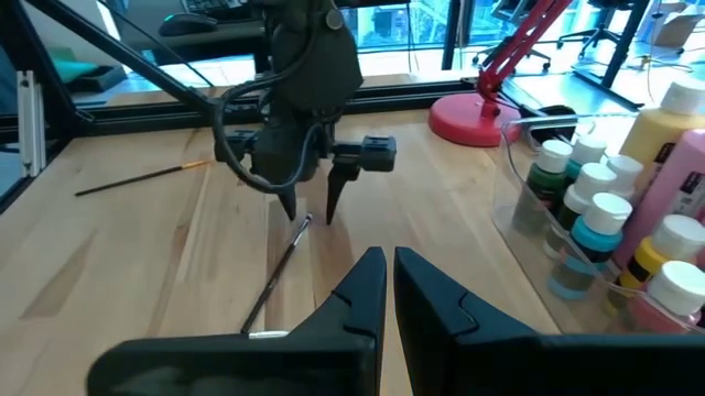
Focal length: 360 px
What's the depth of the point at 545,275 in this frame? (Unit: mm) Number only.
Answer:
330
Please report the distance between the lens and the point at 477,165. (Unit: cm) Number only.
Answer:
49.9
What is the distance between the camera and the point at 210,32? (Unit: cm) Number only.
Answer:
81.9
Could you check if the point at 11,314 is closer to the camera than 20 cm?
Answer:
no
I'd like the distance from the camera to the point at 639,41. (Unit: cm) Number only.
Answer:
322.9
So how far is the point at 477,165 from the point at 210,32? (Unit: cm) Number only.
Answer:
68.9
